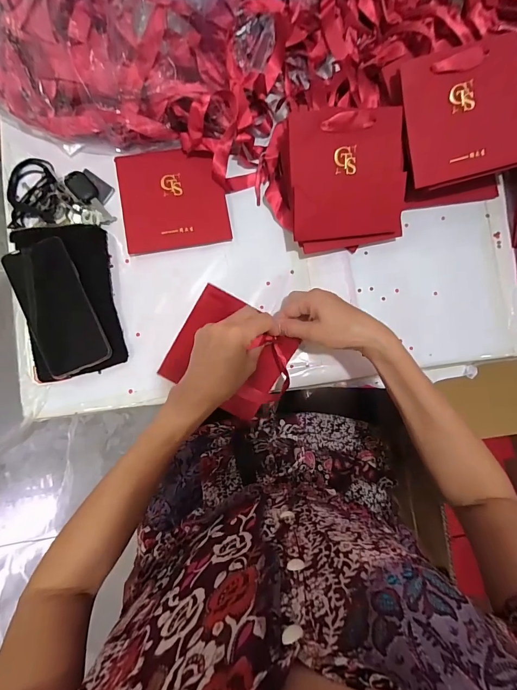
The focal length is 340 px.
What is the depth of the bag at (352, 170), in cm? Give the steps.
Opposite edges: (332, 108), (332, 250)
Physical size across the view ~ 17.7 cm
Apparent size = 250 - 108 = 142 px
Depth = focal length * physical size / apparent size = 340 * 17.7 / 142 = 42.4 cm
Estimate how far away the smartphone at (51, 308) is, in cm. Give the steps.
Opposite edges: (29, 246), (85, 370)
Physical size across the view ~ 17.1 cm
Apparent size = sqrt((85 - 29)**2 + (370 - 246)**2) = 136 px
Depth = focal length * physical size / apparent size = 340 * 17.1 / 136 = 42.8 cm
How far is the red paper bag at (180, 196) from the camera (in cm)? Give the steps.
Opposite edges: (121, 208), (225, 193)
Physical size across the view ~ 14.5 cm
Apparent size = sqrt((225 - 121)**2 + (208 - 193)**2) = 105 px
Depth = focal length * physical size / apparent size = 340 * 14.5 / 105 = 47.0 cm
